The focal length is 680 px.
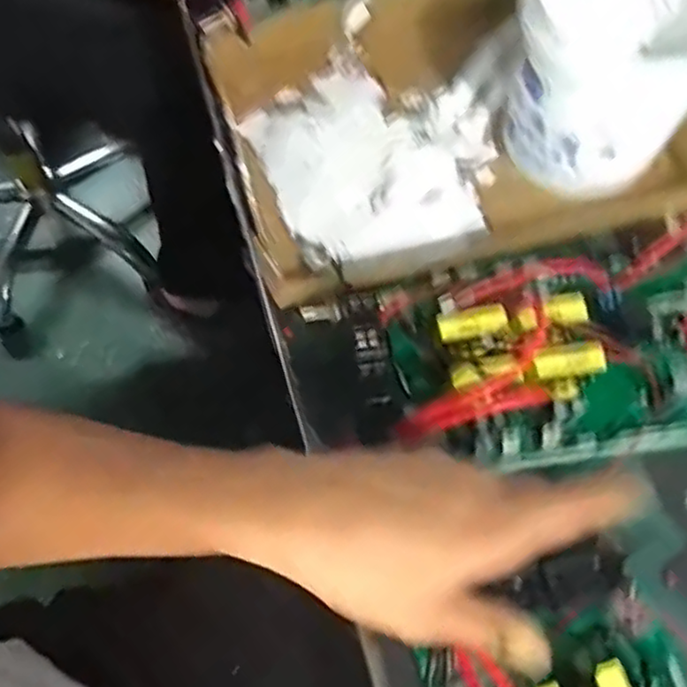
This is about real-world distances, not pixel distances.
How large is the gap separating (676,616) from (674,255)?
231mm

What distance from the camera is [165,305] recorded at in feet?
4.047

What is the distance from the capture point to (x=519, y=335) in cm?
39.8

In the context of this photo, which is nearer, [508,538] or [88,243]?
[508,538]

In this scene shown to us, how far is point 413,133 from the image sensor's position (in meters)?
0.510

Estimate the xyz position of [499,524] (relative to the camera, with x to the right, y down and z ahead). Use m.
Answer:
(0.062, 0.072, 0.267)

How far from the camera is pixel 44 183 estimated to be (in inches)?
50.58

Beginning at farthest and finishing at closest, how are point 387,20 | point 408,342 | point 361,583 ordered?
point 387,20 → point 408,342 → point 361,583

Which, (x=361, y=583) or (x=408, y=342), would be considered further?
(x=408, y=342)

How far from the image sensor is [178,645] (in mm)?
559

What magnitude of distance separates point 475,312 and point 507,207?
0.116m

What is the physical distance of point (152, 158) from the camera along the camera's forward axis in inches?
48.42

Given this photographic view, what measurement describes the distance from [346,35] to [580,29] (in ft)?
0.651

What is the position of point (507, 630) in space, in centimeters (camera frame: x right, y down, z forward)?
(6.9, 12.0, 27.7)

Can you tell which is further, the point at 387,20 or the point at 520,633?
the point at 387,20

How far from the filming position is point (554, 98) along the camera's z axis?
0.425m

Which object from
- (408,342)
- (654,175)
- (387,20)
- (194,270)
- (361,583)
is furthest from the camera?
(194,270)

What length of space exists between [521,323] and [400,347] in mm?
75

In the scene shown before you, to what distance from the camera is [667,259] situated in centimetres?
46.1

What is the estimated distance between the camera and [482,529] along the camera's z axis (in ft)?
0.863

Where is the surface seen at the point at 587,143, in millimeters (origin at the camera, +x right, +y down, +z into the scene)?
(154, -125, 442)

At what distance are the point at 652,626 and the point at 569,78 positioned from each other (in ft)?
1.028
